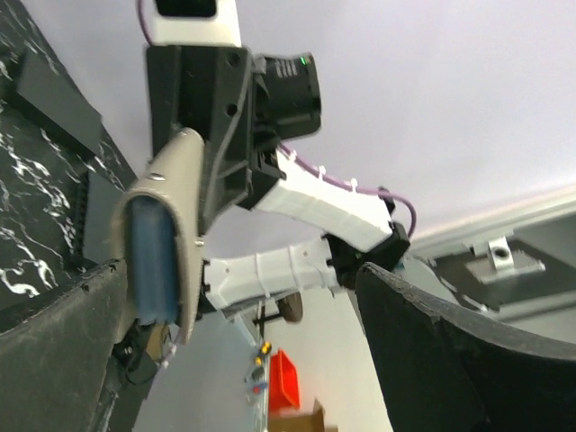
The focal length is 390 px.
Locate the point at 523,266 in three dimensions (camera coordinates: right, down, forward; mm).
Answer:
(467, 102, 826)

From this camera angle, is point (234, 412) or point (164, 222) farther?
point (234, 412)

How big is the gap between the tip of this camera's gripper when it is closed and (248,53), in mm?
154

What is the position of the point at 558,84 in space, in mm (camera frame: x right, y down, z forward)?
(459, -225, 714)

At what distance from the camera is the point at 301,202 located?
0.445m

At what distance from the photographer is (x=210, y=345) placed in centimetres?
83.4

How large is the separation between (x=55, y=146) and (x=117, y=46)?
229 mm

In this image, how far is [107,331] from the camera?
123 mm

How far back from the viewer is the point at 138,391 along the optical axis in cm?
56.5

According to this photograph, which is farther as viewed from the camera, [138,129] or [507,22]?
[138,129]

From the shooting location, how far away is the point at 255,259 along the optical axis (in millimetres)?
594

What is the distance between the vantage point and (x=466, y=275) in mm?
844

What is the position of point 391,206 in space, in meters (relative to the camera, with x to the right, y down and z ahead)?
(0.133, -0.012, 0.530)

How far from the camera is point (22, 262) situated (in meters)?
0.446

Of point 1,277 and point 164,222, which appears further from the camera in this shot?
point 1,277

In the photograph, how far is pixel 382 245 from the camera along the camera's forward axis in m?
0.516

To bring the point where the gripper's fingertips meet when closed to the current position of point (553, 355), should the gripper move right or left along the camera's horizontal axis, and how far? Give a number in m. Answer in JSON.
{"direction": "right", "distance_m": 0.058}

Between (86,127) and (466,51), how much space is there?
2.121 ft

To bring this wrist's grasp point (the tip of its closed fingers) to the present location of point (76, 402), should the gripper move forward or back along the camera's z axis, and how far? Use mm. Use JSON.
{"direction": "back", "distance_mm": 49}

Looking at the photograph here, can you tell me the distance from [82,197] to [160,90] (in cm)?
42.6

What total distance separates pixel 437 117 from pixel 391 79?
116 mm

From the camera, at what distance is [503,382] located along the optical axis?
0.068 meters

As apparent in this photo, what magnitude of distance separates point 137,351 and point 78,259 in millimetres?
173

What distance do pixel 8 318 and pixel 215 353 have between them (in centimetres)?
82.2

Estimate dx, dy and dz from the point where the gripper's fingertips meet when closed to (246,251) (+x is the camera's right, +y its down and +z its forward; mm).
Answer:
(-85, 67, 791)

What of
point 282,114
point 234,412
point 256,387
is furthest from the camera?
point 256,387

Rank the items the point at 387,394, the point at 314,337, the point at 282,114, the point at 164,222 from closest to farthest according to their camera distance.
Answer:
the point at 387,394 < the point at 164,222 < the point at 282,114 < the point at 314,337
